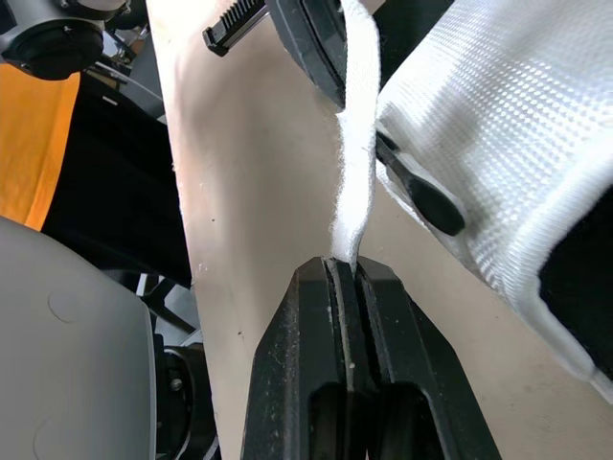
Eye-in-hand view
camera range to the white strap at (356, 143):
7.7cm.
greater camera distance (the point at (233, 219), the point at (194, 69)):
The point at (194, 69).
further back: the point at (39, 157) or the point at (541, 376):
The point at (39, 157).
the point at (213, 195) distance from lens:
23.8cm.
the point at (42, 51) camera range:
23.7cm.
